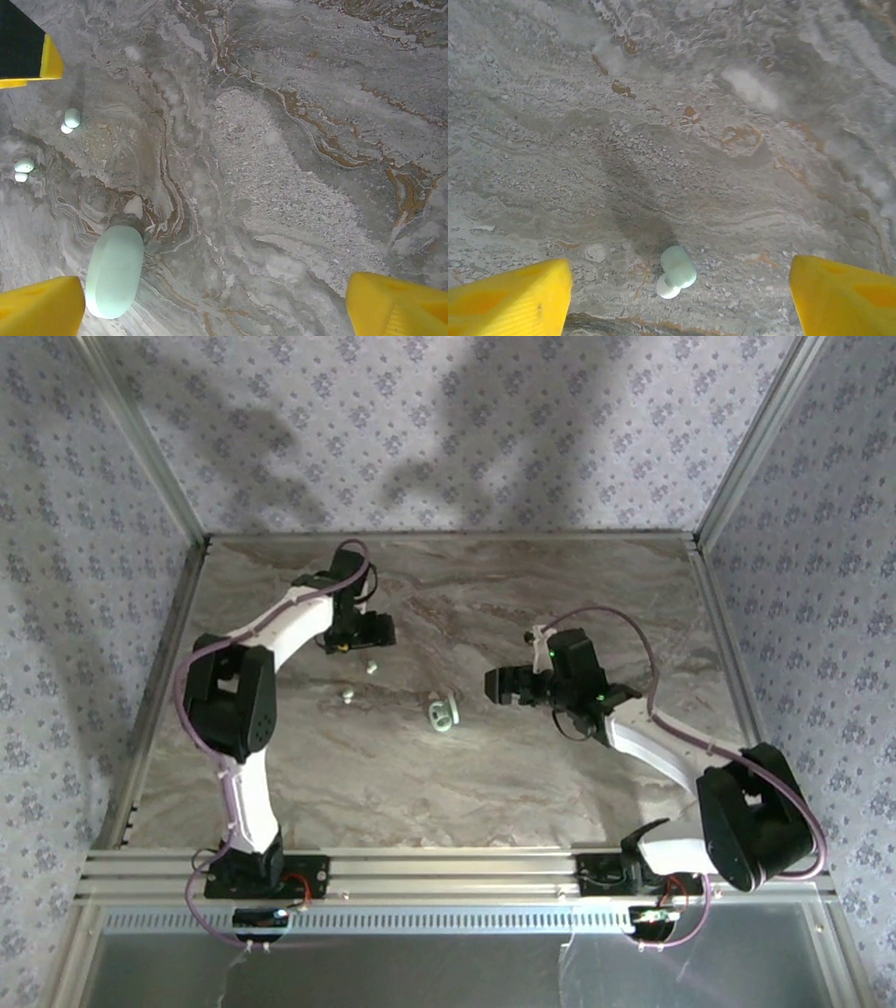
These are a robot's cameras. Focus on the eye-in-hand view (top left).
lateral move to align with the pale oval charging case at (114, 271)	left by 2.4 inches
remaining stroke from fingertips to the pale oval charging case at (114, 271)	2.8 inches
